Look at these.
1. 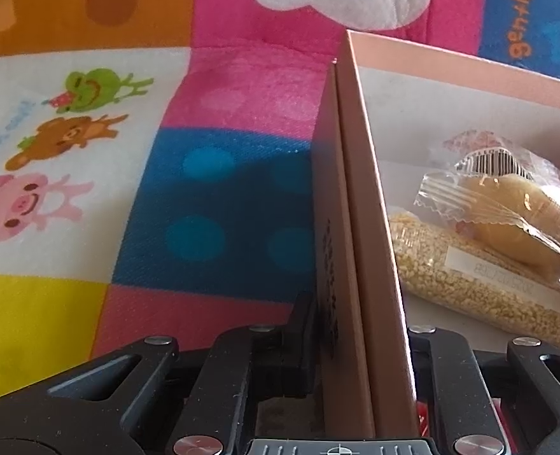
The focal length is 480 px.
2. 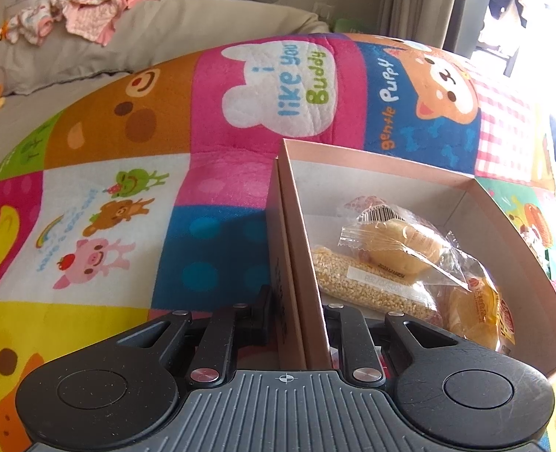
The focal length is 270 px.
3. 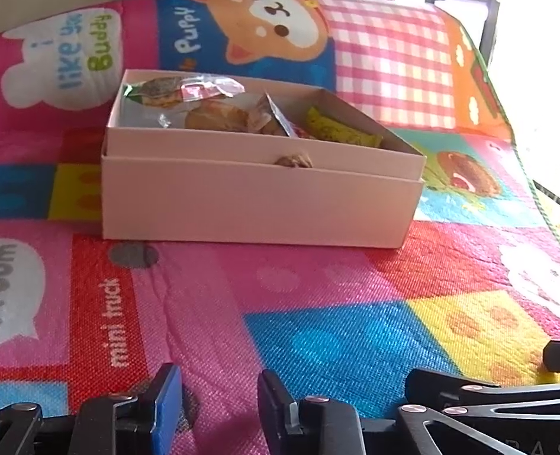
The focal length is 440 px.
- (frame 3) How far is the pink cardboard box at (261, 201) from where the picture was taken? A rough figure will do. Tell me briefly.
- Somewhere near 10 inches.
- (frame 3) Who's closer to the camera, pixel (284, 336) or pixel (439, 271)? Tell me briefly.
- Pixel (284, 336) is closest.
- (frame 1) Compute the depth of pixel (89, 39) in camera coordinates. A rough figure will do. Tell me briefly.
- 11 inches or so.
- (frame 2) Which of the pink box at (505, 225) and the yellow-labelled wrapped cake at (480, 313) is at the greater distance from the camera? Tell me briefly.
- The pink box is further away.
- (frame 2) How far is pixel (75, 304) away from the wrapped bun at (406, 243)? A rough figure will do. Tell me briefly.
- Around 8 inches.
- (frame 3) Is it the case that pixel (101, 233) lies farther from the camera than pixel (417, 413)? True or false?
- true
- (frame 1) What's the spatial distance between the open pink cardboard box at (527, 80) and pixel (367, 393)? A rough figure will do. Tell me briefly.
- Close to 7 inches.
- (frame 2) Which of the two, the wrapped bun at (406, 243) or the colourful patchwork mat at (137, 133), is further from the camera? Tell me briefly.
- The colourful patchwork mat is the farther one.
